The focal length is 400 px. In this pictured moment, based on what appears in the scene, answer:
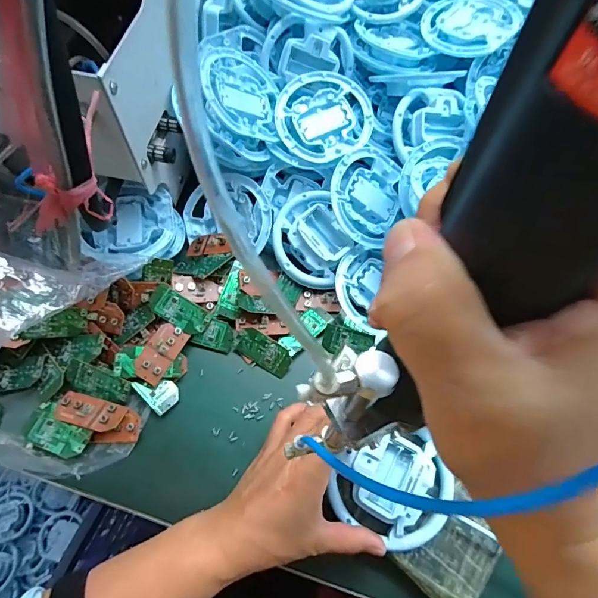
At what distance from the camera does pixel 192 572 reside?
0.268 m

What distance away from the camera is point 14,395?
38.2 centimetres

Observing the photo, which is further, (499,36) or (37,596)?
(499,36)

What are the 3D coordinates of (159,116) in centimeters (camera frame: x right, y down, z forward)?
(-13.5, -17.7, 39.0)

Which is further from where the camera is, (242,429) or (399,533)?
(242,429)

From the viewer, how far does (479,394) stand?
0.093 m

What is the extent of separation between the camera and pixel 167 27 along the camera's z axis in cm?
37.7

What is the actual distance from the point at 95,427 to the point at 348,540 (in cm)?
23.5

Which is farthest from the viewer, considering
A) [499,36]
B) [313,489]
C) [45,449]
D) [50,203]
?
[499,36]

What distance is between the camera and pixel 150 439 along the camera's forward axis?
36.9 centimetres

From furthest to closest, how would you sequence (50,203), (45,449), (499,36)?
1. (499,36)
2. (45,449)
3. (50,203)

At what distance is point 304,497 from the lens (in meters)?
0.287

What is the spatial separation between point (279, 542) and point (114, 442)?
7.09 inches

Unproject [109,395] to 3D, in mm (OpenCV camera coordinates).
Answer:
(-178, 91, 377)

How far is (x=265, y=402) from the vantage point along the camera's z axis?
0.388 m

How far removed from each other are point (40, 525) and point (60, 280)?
34.96 inches

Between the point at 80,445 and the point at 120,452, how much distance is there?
0.113 ft

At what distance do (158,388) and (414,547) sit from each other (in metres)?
0.258

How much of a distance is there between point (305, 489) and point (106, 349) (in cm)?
23.1

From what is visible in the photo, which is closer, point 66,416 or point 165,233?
point 66,416

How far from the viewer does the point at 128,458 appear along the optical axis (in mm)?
355

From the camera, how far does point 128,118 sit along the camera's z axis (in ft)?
1.093

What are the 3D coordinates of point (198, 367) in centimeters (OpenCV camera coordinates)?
(-10.0, 6.8, 40.2)
